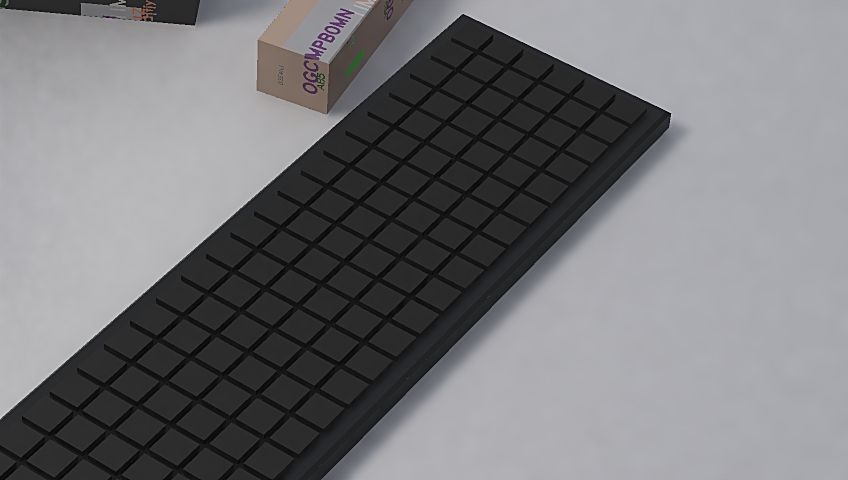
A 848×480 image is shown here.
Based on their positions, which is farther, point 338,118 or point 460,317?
point 338,118

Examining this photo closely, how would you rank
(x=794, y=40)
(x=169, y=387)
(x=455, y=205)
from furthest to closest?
1. (x=794, y=40)
2. (x=455, y=205)
3. (x=169, y=387)

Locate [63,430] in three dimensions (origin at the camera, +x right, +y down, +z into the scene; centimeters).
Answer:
(-16.0, 8.5, 117.7)

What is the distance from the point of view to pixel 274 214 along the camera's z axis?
1.288 m

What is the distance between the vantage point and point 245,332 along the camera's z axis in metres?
1.228

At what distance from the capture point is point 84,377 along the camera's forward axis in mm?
1206

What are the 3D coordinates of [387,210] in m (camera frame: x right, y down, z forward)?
(-0.018, -0.014, 1.295)

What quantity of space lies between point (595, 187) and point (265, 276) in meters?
0.179

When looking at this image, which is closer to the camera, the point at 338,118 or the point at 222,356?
the point at 222,356

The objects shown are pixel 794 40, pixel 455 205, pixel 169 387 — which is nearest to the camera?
pixel 169 387

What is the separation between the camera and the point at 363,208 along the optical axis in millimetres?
1295

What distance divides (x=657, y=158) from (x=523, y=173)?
0.081 metres

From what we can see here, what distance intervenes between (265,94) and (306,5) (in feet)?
0.167

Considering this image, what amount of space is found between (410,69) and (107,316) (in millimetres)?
226

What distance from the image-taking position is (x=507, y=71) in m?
1.377

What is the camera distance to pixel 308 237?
1277 millimetres

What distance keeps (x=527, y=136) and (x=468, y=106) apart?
0.120 feet

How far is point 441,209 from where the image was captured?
1.298 meters

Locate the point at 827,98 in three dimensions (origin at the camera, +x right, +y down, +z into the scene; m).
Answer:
(0.214, -0.075, 1.404)

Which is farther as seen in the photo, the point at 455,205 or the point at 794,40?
the point at 794,40

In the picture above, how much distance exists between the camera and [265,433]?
1184mm

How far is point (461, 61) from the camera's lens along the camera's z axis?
1381mm

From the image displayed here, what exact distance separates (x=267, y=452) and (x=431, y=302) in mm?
123
